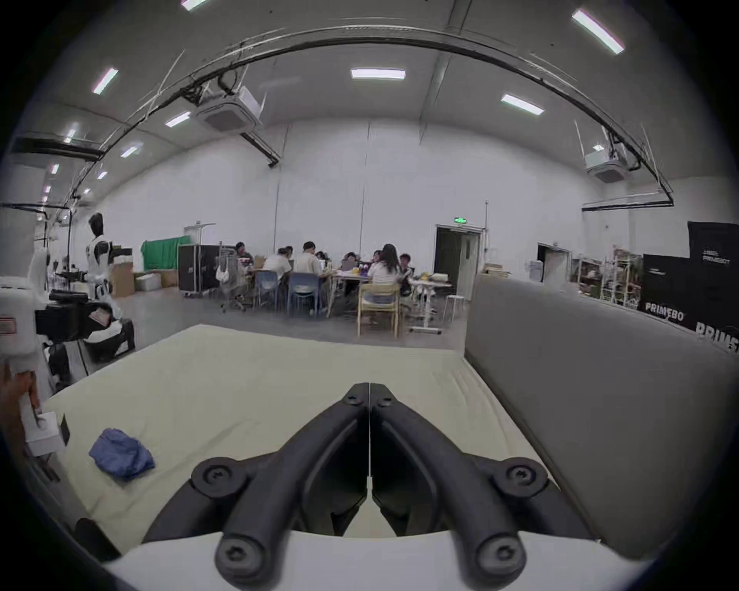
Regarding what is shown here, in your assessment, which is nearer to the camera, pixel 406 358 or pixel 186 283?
pixel 406 358

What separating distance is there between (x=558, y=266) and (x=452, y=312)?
19.176 ft

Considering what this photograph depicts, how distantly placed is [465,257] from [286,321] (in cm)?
572.4

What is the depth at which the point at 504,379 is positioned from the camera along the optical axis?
771mm

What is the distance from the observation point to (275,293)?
3.539 metres

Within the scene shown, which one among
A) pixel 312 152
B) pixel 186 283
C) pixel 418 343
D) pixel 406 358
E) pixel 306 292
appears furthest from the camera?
pixel 312 152

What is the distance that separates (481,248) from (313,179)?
532.8 cm

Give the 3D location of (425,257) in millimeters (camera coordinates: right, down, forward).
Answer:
(1591, -1074, 5984)

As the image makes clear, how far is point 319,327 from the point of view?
318.0 cm

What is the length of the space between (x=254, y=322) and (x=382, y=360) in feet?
8.720

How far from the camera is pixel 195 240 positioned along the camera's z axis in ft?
19.892

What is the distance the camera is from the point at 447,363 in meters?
1.152

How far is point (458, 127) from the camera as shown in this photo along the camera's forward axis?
205.02 inches

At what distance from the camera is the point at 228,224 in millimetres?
5952

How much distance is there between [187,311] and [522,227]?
9.093 meters

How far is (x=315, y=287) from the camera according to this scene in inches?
126.49

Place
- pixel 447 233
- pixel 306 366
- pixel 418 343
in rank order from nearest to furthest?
1. pixel 306 366
2. pixel 418 343
3. pixel 447 233

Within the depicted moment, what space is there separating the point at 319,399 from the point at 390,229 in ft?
18.457

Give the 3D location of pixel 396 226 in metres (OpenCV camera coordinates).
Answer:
(0.757, -1.922, 5.860)

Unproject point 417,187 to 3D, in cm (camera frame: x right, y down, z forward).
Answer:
(137.4, -306.8, 564.8)

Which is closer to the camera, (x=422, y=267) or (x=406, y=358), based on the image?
(x=406, y=358)

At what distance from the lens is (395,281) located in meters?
2.933
